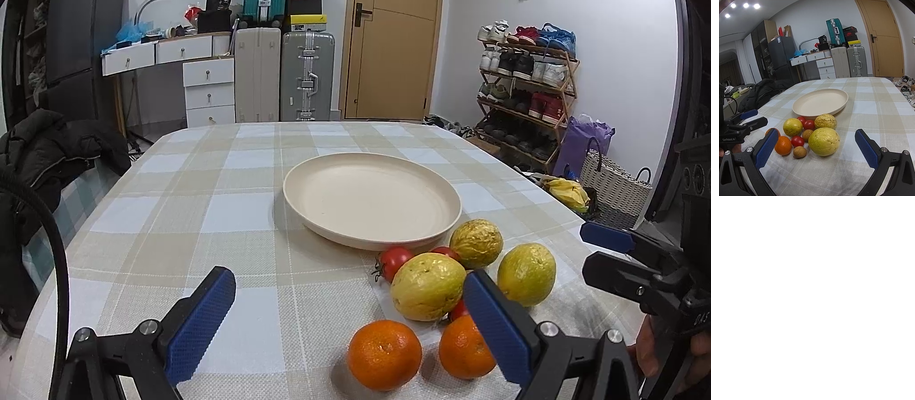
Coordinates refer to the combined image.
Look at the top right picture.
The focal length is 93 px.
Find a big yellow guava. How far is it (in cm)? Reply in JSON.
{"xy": [823, 141], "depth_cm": 13.8}
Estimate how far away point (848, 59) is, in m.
2.083
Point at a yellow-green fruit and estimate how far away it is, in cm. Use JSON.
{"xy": [793, 127], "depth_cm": 20.0}
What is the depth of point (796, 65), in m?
2.594
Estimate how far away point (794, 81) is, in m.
2.640
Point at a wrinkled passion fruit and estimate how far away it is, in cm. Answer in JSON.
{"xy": [825, 121], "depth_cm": 19.4}
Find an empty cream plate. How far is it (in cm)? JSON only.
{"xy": [820, 102], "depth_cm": 35.8}
